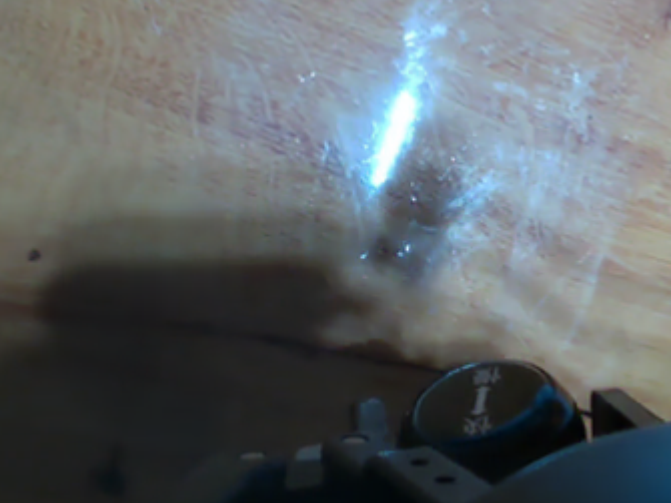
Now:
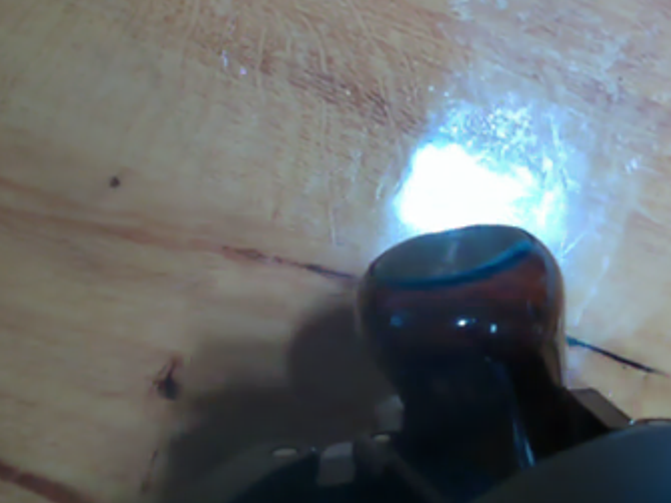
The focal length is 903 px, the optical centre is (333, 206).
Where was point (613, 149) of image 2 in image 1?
[585, 193]
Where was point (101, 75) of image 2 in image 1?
[9, 131]
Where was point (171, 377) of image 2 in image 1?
[114, 471]
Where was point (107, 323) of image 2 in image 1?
[37, 414]
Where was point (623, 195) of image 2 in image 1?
[596, 243]
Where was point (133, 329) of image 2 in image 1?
[67, 419]
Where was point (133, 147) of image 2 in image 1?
[53, 213]
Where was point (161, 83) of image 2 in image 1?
[81, 138]
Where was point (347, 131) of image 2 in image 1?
[298, 185]
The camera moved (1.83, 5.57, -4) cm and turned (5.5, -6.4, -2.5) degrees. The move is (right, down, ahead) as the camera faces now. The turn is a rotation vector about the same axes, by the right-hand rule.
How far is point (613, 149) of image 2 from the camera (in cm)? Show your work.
Same point in image 1: (585, 193)
Lens distortion: small
With the camera's turn undone = (585, 193) rotated by (-5.5, 6.4, 2.5) degrees = (697, 295)
Shift in y = 295 - 149 = 146 px
Pixels from centre = 295 - 206 = 89 px
Depth = (focal length * move down - pixels from centre * move ahead) / shift = (903 * 5.57 - 89 * (-4)) / 146 = (5029.71 - (-356)) / 146 = 5385.71 / 146 = 36.9 cm
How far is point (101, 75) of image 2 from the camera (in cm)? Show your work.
Same point in image 1: (9, 131)
Lens distortion: small
With the camera's turn undone = (9, 131) rotated by (-5.5, 6.4, 2.5) degrees = (122, 208)
Shift in y = 208 - 75 = 133 px
Pixels from centre = 208 - 206 = 2 px
Depth = (focal length * move down - pixels from centre * move ahead) / shift = (903 * 5.57 - 2 * (-4)) / 133 = (5029.71 - (-8)) / 133 = 5037.71 / 133 = 37.9 cm
